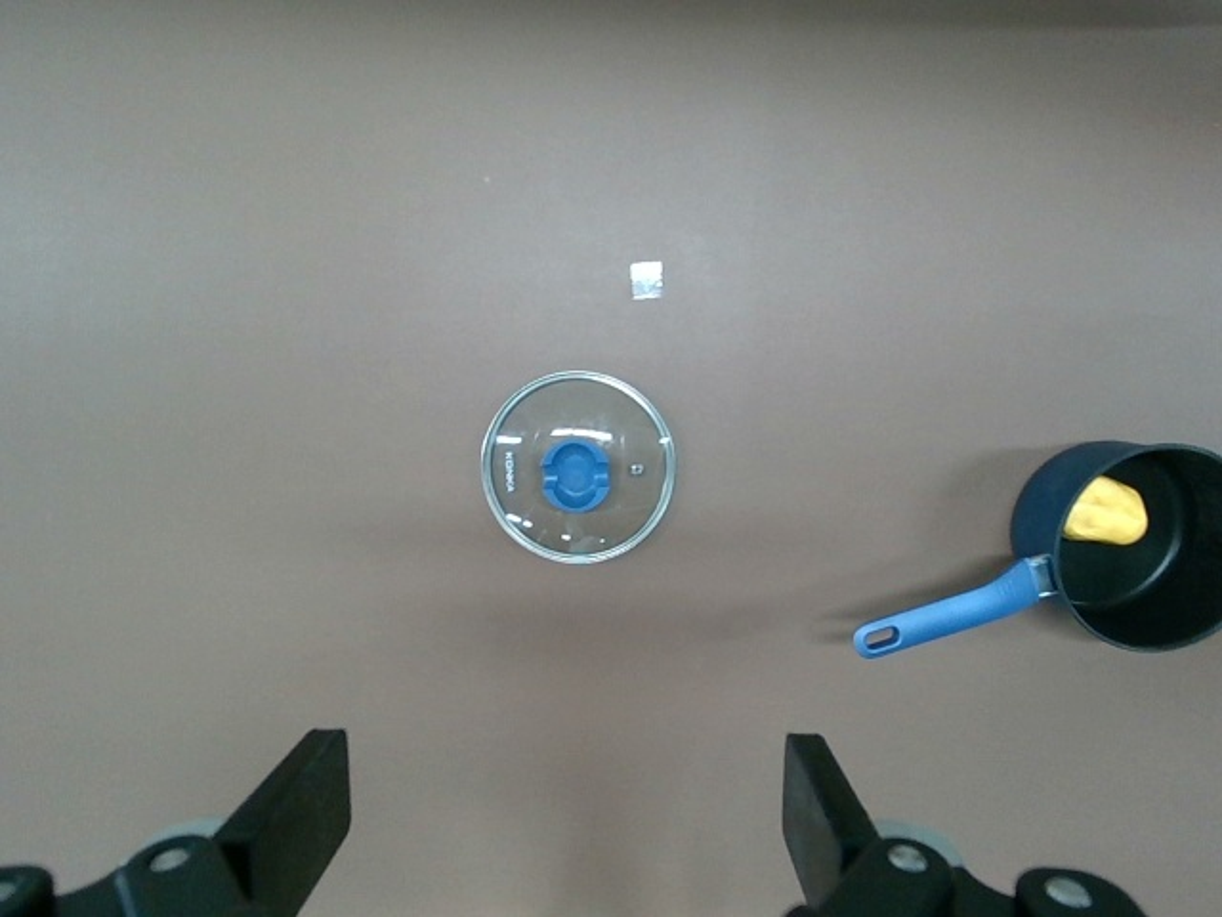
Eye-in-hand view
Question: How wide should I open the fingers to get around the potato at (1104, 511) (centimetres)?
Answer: I'd say 6.6 cm.

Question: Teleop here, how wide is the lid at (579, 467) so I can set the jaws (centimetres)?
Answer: roughly 16.9 cm

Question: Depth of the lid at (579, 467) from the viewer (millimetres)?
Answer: Around 621 mm.

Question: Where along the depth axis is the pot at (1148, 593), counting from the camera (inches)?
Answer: 26.0 in.

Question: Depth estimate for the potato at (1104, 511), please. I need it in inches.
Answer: Estimated at 24.5 in.

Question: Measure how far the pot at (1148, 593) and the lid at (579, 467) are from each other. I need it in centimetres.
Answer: roughly 52.5 cm

